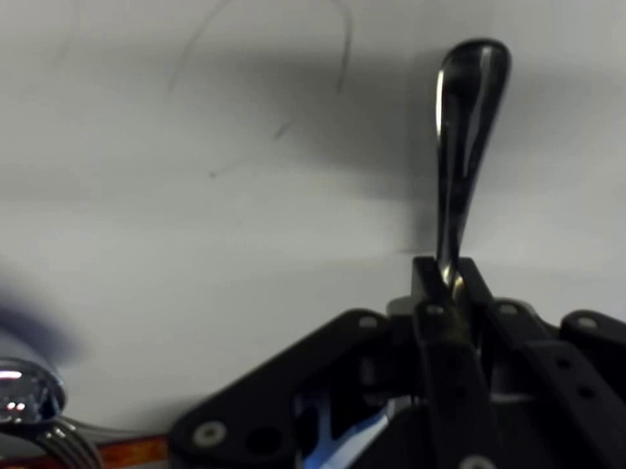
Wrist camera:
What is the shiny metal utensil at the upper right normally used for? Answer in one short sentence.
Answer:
It is normally used for eating or serving food.
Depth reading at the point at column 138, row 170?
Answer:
0.152 meters.
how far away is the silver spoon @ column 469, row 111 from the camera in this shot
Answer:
0.132 meters.
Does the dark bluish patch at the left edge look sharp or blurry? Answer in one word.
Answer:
Blurry
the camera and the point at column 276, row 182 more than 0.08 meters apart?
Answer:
Yes.
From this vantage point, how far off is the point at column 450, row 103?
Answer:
0.133 meters.
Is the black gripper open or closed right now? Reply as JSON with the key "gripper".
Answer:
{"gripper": "closed"}
